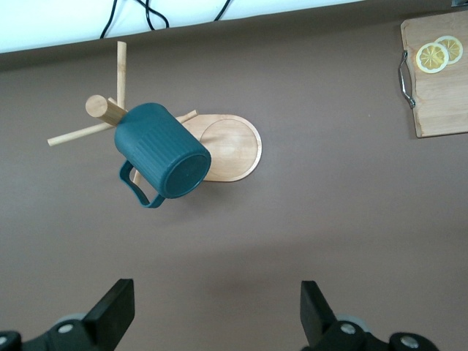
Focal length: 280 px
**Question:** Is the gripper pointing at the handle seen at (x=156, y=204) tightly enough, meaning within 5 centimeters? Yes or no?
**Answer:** No

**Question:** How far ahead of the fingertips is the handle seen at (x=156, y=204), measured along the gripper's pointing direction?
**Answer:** Approximately 0.195 meters.

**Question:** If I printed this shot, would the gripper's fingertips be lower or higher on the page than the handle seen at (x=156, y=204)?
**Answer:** Lower.

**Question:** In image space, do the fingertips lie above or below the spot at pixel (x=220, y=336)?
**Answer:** Above.

